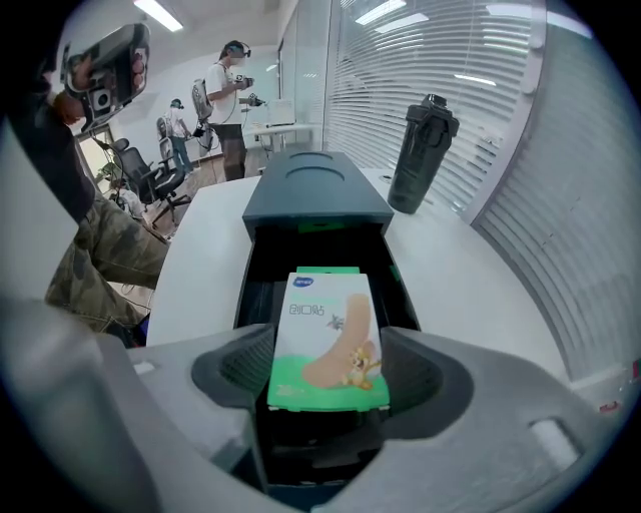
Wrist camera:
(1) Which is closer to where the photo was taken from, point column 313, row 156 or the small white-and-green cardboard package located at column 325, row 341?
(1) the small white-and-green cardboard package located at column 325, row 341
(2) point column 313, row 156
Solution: (1)
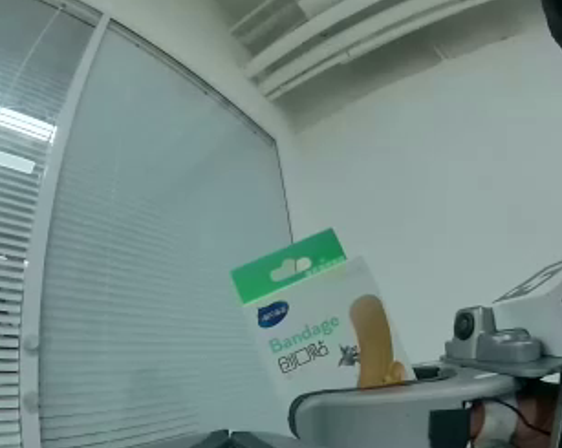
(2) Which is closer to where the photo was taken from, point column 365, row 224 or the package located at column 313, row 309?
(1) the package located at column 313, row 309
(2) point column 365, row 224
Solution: (1)
